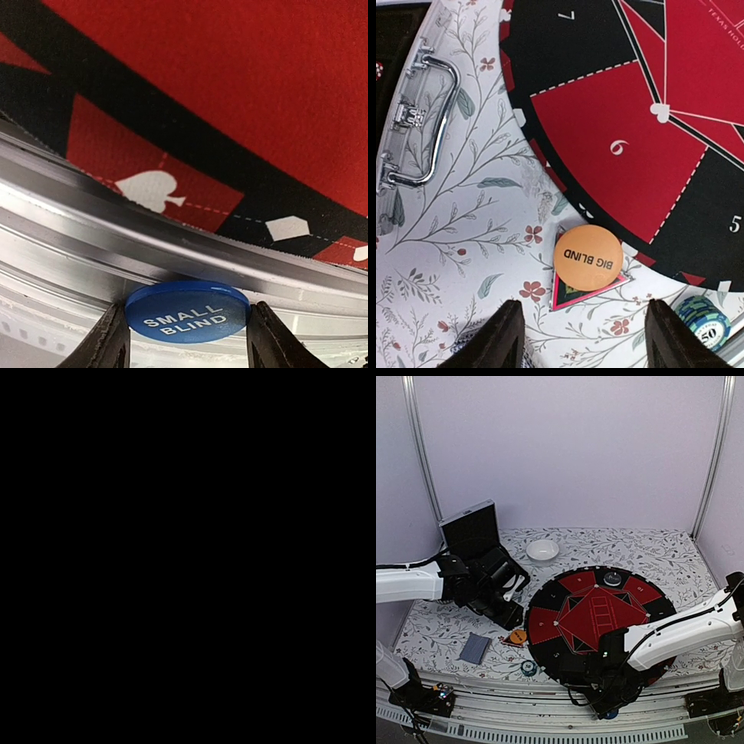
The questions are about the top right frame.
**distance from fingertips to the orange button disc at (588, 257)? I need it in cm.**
Distance is 8.1 cm.

